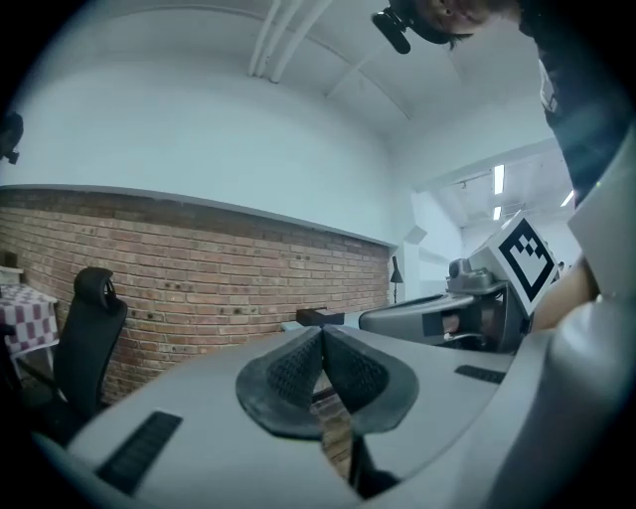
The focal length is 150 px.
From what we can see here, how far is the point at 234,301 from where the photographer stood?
0.781 metres

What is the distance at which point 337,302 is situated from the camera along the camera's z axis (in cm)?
118.8

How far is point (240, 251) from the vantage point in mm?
840

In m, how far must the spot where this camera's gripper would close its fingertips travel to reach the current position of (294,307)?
0.949

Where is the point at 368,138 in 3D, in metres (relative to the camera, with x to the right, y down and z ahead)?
(0.593, -1.445, 1.587)

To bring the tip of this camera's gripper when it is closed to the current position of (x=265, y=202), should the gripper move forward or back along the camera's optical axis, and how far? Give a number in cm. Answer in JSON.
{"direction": "forward", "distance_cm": 71.3}

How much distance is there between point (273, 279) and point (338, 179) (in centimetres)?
93.9

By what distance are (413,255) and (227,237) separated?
1885 mm

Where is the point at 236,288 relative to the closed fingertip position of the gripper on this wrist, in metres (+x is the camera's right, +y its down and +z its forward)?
(-0.505, 0.157, 0.688)

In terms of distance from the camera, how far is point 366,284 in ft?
4.595

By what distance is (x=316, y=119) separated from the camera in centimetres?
114.2

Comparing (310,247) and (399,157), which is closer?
(310,247)

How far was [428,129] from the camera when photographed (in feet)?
4.342

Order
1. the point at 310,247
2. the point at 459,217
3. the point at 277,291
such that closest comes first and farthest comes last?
the point at 277,291, the point at 310,247, the point at 459,217

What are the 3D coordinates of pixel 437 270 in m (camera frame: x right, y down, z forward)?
(2.439, 0.378, 2.682)

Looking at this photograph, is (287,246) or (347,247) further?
(347,247)

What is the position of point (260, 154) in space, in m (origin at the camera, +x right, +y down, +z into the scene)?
(-0.388, -0.635, 0.830)

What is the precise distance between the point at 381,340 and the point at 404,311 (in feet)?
0.199

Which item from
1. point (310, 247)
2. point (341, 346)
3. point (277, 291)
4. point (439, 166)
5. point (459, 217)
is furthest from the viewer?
point (459, 217)

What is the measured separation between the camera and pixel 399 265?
61.20 inches

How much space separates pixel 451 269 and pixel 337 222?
39.22 inches

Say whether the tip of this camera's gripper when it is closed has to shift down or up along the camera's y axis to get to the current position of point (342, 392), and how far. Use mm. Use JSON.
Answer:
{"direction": "down", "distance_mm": 38}

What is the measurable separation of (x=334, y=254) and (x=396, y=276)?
58.6 cm

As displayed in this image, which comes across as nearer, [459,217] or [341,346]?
[341,346]

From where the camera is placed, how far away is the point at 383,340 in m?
0.071

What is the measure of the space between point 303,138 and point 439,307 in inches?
53.51

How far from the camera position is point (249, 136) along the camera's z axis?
2.602 ft
